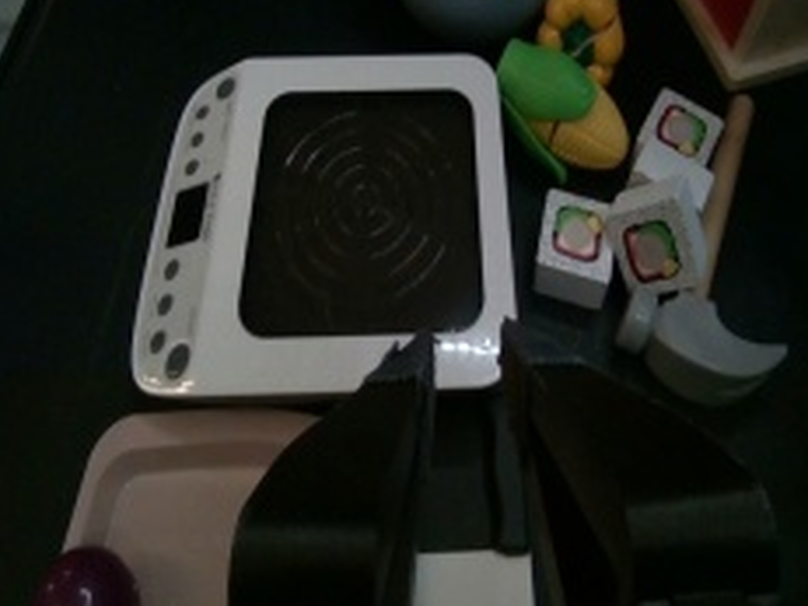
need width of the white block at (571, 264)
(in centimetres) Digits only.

3.5

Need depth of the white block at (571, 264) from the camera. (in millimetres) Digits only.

267

